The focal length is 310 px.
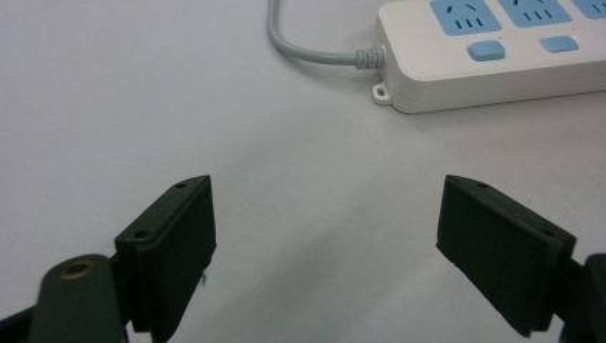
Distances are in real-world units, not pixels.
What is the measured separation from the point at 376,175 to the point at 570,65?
0.118 metres

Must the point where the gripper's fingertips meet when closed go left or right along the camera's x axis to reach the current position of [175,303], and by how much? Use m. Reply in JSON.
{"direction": "left", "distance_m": 0.040}

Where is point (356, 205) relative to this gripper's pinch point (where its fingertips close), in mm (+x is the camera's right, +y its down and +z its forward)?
(17, 11, 45)

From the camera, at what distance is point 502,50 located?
167 mm

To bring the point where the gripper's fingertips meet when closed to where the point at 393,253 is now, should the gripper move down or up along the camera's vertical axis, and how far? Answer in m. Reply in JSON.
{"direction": "down", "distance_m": 0.032}

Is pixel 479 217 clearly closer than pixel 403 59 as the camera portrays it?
Yes

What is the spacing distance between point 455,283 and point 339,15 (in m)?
0.206

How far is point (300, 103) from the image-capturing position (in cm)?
19.5

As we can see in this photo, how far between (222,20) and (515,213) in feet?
0.792

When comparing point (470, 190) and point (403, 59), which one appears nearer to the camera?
point (470, 190)

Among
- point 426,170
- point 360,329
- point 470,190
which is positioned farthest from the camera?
point 426,170

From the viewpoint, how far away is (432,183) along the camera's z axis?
0.162m

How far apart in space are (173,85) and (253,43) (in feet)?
0.213

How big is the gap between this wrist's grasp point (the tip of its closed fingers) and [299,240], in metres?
0.048

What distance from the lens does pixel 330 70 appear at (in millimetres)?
208

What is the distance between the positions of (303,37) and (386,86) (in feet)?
0.269

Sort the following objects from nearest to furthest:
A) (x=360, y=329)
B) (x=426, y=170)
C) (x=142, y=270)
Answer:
(x=142, y=270), (x=360, y=329), (x=426, y=170)

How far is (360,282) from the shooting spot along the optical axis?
0.138 metres

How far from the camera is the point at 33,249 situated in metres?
0.154

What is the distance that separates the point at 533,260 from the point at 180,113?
0.189m

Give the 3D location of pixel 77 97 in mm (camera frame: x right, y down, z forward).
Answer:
(-150, -49, 206)

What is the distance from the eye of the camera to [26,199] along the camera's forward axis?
0.553 feet

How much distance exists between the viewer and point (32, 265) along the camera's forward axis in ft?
0.492

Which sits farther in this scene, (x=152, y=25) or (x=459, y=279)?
(x=152, y=25)

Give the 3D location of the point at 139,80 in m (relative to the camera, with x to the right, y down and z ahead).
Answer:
(-0.112, -0.062, 0.212)

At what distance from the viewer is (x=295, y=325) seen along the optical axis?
0.429 ft

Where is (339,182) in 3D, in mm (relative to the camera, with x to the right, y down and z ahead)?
(20, 6, 165)
